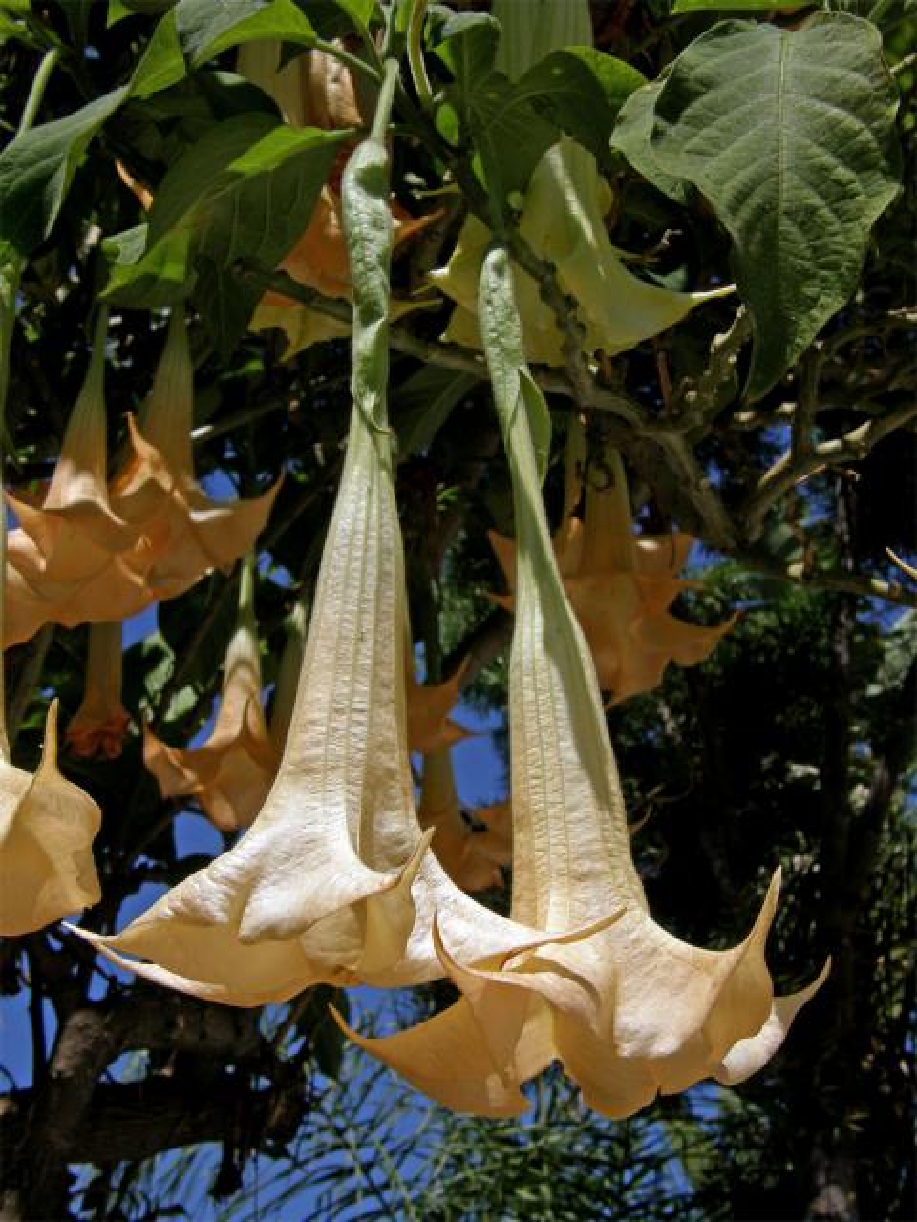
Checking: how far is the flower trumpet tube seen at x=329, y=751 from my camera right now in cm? Roughly 75.9 centimetres.
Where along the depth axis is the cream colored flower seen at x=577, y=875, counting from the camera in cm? About 75.1 centimetres.
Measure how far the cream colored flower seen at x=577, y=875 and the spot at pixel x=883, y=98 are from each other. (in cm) That's roughly 29.8 centimetres.
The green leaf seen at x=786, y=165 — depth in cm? The green leaf seen at x=786, y=165 sits about 80.4 centimetres away.
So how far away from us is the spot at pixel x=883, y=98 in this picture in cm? The depth is 81.6 centimetres.
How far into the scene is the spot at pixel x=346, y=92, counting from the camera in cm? Around 110.9 centimetres.
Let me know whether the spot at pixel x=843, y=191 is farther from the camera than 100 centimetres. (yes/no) no
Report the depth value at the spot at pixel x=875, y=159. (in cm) Estimated at 80.6 centimetres.
